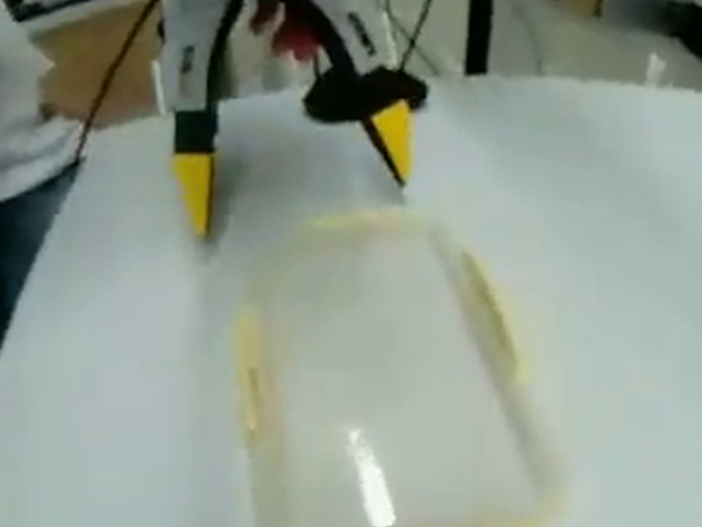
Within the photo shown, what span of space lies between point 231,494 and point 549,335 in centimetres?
15.5

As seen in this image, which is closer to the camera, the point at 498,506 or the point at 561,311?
the point at 498,506

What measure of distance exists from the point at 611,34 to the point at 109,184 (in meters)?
4.331

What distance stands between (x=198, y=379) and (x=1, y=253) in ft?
1.461

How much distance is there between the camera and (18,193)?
550 mm

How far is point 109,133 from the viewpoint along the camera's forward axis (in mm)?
431

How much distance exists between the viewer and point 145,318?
0.798 feet

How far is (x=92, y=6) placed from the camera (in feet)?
4.463

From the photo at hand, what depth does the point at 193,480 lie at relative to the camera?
0.176m

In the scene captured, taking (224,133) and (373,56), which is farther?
(224,133)

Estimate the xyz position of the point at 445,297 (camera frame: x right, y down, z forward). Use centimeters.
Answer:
(4.6, 1.6, 24.3)

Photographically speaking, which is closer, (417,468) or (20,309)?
(417,468)

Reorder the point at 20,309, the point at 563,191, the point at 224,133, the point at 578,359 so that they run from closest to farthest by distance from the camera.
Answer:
the point at 578,359
the point at 20,309
the point at 563,191
the point at 224,133

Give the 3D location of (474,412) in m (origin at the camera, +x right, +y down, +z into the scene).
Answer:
(0.049, 0.059, 0.192)

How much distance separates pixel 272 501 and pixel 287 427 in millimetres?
32

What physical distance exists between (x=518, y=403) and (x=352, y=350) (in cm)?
7.5

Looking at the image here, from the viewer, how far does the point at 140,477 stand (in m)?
0.177

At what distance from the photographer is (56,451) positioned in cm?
18.6

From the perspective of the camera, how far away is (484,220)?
290mm

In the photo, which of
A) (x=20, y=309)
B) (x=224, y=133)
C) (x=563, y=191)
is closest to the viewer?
(x=20, y=309)

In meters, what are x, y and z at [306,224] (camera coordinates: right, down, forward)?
(-0.026, -0.022, 0.293)

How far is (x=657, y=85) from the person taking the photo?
8.798ft

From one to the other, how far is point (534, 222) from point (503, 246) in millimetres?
33
